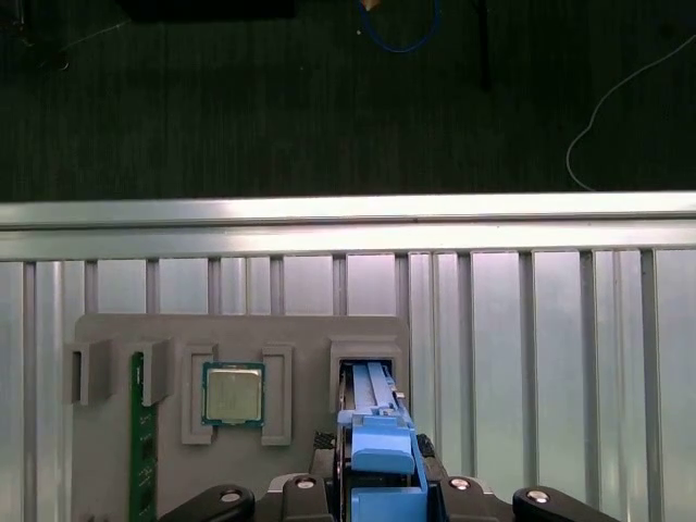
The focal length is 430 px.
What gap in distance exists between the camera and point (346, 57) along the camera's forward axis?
3.599ft

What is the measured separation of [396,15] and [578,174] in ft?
2.040

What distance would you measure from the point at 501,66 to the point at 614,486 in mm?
1087

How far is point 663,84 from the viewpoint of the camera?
3.664 ft

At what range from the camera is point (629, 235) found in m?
0.277

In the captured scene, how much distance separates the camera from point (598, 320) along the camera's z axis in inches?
10.82

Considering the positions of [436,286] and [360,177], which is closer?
[436,286]

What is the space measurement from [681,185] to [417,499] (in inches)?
52.12

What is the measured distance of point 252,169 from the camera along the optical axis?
107.6cm

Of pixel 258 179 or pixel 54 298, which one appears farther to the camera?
pixel 258 179

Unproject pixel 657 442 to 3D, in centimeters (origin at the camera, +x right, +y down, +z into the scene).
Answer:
(19.8, 11.3, 27.2)

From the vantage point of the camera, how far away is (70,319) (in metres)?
0.271

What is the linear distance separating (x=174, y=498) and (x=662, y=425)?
312 mm

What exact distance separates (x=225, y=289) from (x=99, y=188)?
0.994 meters

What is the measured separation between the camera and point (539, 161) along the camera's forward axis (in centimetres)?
109.3

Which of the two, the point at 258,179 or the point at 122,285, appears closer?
the point at 122,285

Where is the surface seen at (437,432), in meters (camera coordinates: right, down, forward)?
(0.057, 0.106, 0.272)

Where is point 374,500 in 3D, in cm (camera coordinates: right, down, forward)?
(0.7, 6.2, 11.3)

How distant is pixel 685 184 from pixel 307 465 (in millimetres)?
1271

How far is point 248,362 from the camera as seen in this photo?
257 millimetres

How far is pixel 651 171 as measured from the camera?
109.9 cm
